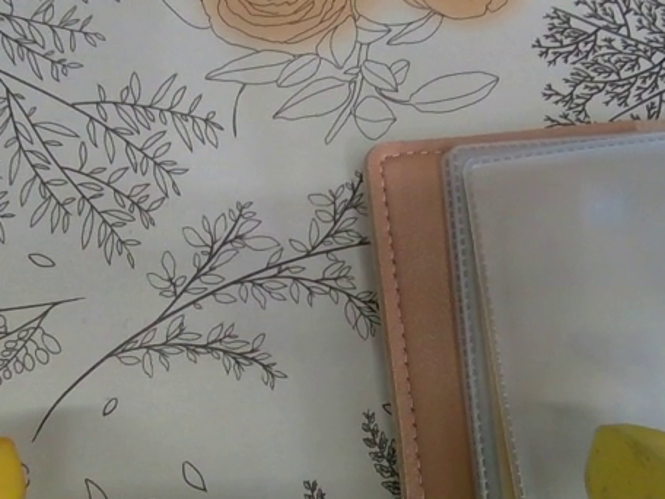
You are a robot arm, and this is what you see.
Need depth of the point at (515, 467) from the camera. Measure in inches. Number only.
4.6
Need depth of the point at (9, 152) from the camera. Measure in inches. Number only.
4.6
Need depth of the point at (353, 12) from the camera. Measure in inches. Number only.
5.1
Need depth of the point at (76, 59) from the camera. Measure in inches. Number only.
4.8
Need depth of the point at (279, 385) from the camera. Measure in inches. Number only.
4.6
